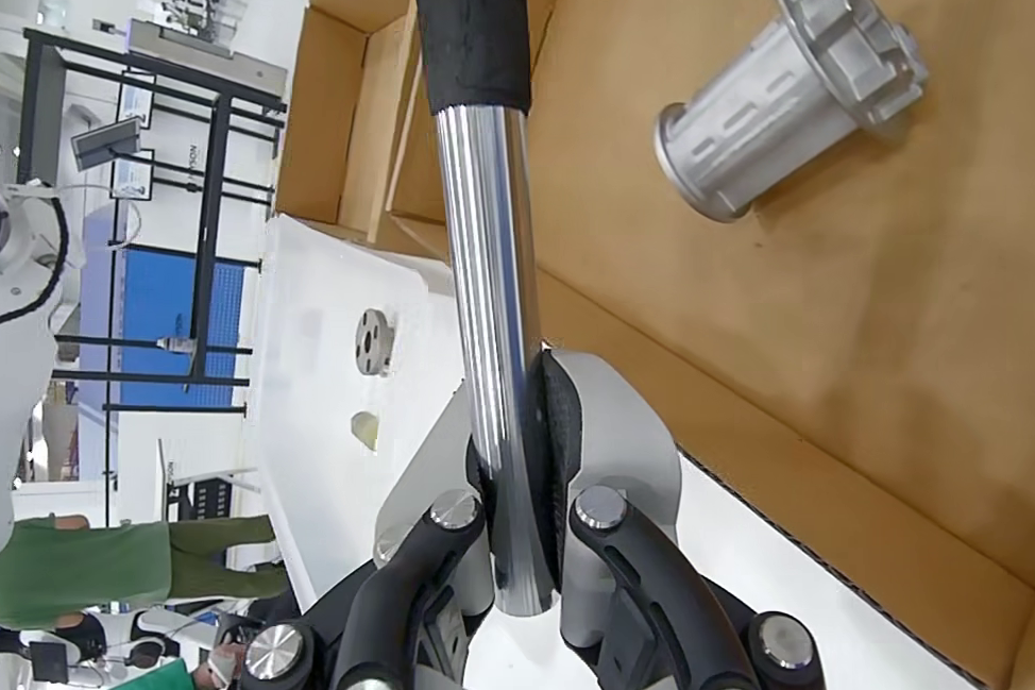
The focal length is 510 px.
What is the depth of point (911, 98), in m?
0.117
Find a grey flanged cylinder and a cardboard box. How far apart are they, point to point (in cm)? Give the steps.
Grey flanged cylinder: at (832, 70), depth ≈ 11.3 cm
Cardboard box: at (987, 354), depth ≈ 12.6 cm
Gap across the image ≈ 8.1 cm
Depth gap = 12.6 − 11.3 = 1.3 cm
Straight-line distance = √(gap across the image² + depth gap²) = √(8.1² + 1.3²) = 8.2 cm
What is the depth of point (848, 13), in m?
0.107
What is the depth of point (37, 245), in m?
0.395
